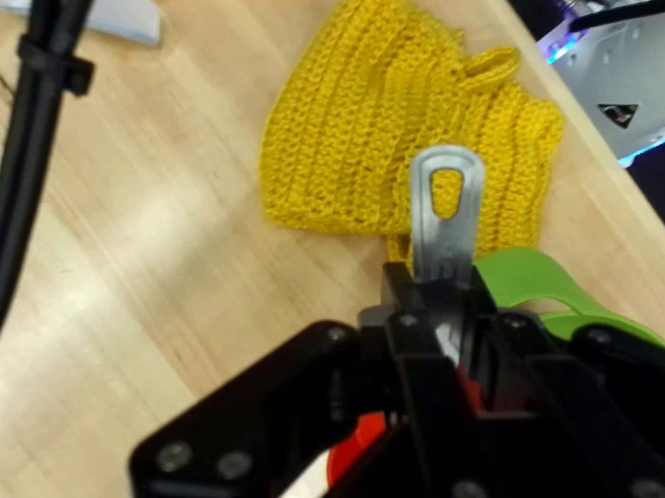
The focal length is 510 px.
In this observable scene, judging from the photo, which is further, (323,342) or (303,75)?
(303,75)

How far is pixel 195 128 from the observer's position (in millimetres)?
326

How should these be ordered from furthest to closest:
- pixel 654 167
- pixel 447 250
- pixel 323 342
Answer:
pixel 654 167 > pixel 447 250 > pixel 323 342

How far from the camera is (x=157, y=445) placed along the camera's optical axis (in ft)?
0.282

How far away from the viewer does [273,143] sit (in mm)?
315

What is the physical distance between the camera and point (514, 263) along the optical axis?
279mm

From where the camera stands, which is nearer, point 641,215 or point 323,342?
point 323,342

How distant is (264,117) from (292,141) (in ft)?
0.143

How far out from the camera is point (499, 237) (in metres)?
0.342

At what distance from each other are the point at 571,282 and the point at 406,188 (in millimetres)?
111

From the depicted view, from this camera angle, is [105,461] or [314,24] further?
[314,24]

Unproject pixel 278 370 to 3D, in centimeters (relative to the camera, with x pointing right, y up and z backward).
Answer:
(-1.1, -2.5, -10.6)

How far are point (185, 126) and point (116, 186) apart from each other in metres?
0.057

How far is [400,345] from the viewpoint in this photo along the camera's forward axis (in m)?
0.116

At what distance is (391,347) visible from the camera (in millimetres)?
116

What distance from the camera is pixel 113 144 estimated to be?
31.4 cm

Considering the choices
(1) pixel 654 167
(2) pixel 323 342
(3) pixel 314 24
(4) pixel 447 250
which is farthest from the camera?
(1) pixel 654 167

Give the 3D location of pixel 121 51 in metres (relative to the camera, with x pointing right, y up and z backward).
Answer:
(-0.132, 0.124, -0.322)

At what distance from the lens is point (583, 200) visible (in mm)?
390

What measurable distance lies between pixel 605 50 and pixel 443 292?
0.449m

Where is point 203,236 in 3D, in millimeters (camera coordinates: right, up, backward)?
(-80, 8, -319)

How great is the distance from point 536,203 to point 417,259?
0.747 feet

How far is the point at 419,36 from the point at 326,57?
0.213ft
